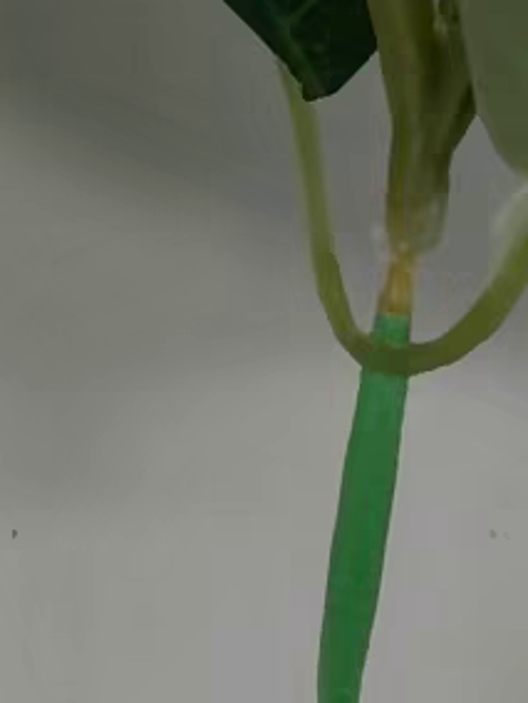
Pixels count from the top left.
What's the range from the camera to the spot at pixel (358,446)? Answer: 5.9 in
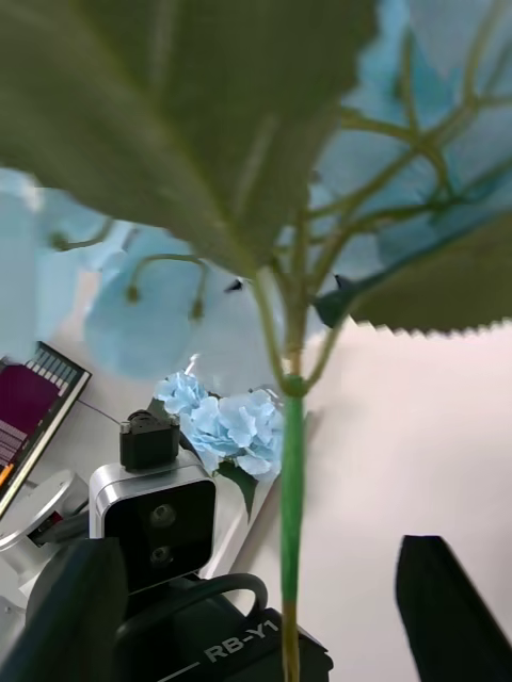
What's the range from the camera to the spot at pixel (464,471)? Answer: 15.3 in
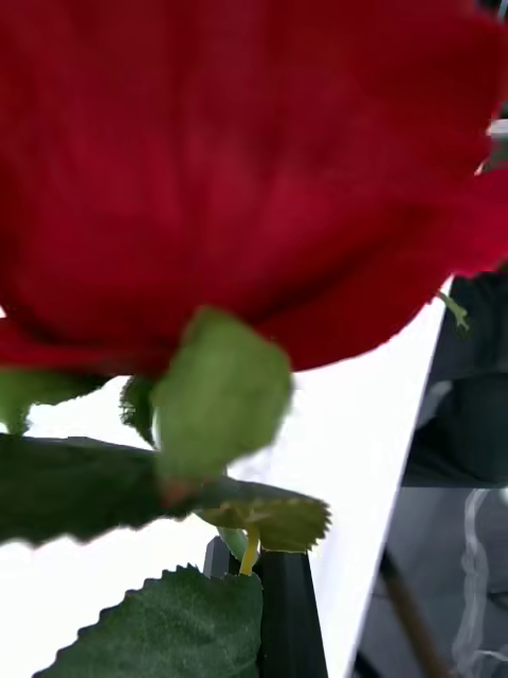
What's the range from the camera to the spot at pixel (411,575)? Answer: 70.2 in
